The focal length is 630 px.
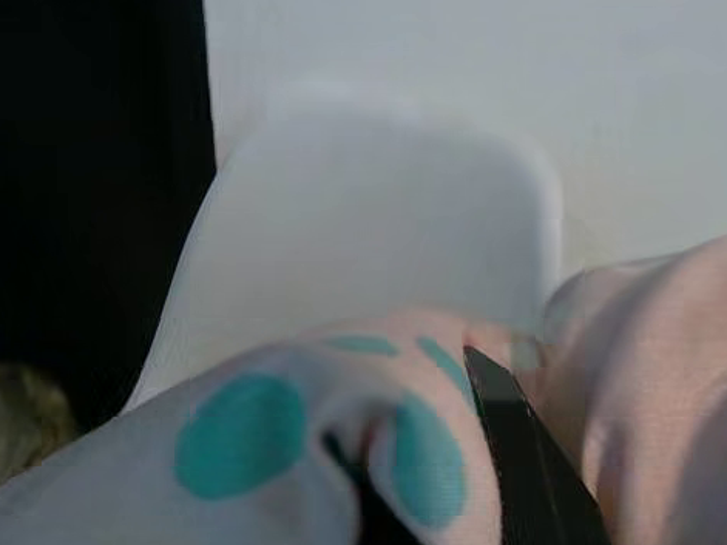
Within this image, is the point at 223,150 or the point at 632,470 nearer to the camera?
the point at 632,470

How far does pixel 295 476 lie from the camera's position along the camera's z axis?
0.221ft

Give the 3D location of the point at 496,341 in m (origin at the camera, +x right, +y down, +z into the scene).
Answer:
(0.020, 0.011, 0.095)

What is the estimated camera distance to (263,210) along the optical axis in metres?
0.522

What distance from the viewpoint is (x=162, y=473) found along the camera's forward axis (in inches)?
2.80

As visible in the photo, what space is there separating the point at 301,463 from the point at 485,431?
0.076ft

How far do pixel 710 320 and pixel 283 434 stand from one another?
0.072 meters

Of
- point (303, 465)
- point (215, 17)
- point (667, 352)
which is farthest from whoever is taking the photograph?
point (215, 17)

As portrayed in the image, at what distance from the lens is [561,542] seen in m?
0.065

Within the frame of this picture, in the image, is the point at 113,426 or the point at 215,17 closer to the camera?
the point at 113,426

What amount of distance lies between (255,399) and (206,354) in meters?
0.526

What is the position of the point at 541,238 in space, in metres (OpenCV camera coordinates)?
(0.132, -0.025, 0.461)

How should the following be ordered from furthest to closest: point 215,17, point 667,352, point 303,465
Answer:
1. point 215,17
2. point 667,352
3. point 303,465

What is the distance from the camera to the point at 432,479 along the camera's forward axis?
6.3cm

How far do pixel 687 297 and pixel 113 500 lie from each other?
0.090 meters

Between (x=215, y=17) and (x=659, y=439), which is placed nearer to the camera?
(x=659, y=439)

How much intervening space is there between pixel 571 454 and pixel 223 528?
5.0cm

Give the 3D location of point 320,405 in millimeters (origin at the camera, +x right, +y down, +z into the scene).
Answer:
(-5, 15, 69)

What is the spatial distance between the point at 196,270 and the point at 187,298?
30 millimetres

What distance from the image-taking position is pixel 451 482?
0.207 ft

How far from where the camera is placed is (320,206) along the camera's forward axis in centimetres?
51.2

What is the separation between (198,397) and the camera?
7.6cm

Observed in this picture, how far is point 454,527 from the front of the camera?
62 millimetres
